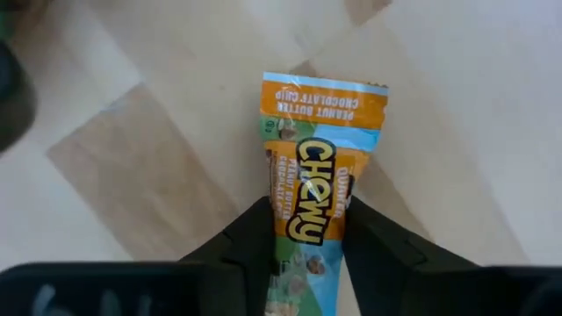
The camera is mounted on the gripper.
Q1. How far into the scene is the point at (216, 50), counting from the camera? Answer in cm. Roughly is fine. Number only.
A1. 10

Q2. how far away is the point at (70, 166) from the camera in this shot
Answer in cm. Roughly is fine. Number only.
A2. 10

Q3. Say the depth of the point at (479, 175). Answer in cm. Roughly is fine. Number only.
A3. 11

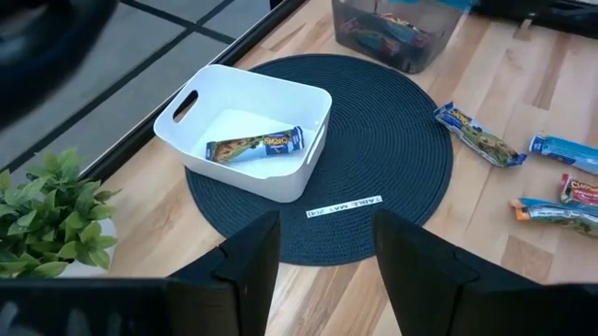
Q4. How far into the scene is the point at (550, 112), counting from the camera? Answer in cm. Roughly is fine. Number only.
A4. 45

Q5. how far away is the point at (50, 251) from the camera in this shot
Answer in cm. Roughly is fine. Number only.
A5. 27

Q6. Say the depth of the point at (288, 97). Answer in cm. Roughly is fine. Number only.
A6. 41

